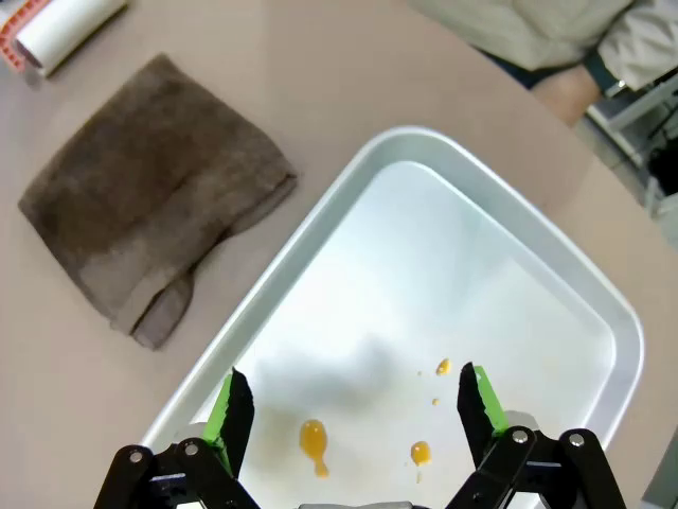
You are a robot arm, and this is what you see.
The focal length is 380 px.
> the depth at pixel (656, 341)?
Somewhere near 11.1 inches.
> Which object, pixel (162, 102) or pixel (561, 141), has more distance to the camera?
The farther one is pixel (561, 141).
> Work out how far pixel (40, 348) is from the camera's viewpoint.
8.5 inches from the camera.
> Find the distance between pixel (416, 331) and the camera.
9.9 inches, roughly.
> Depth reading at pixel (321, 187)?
About 10.3 inches from the camera.
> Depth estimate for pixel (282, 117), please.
Its depth is about 10.5 inches.
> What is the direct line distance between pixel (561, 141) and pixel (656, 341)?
8.5 inches
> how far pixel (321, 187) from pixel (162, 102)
My estimate is 5.3 inches.
